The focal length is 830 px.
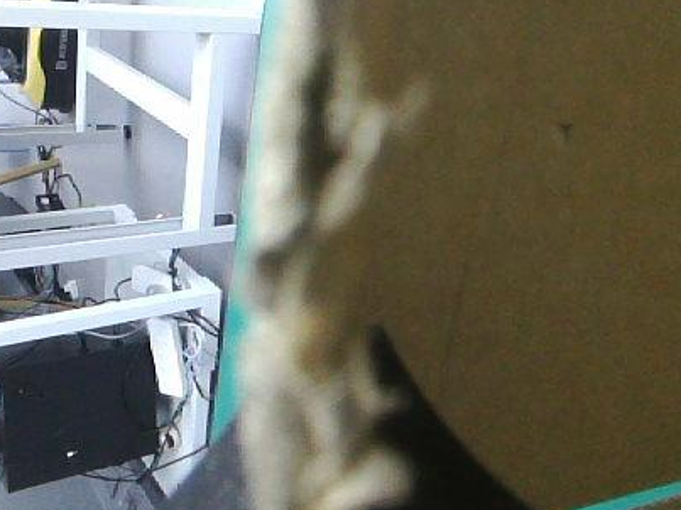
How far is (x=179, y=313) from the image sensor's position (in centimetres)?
243.6

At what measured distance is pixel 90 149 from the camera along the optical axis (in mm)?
3187

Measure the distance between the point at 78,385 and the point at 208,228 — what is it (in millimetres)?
570

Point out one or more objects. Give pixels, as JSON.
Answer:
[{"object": "board", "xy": [600, 142]}]

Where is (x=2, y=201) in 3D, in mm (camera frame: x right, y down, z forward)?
(-1449, -230, 3569)

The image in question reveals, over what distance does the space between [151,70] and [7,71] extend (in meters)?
1.004

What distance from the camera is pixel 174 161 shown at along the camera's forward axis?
2.584 m

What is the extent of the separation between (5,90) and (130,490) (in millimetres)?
1679

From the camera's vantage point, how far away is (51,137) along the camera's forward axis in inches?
122.59

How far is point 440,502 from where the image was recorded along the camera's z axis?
0.077m

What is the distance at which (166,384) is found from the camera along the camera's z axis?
2.523m

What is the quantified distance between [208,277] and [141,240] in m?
0.330

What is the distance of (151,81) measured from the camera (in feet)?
8.403

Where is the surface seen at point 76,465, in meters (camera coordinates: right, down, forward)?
(-0.744, 0.589, 2.432)

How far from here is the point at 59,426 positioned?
237.2 cm
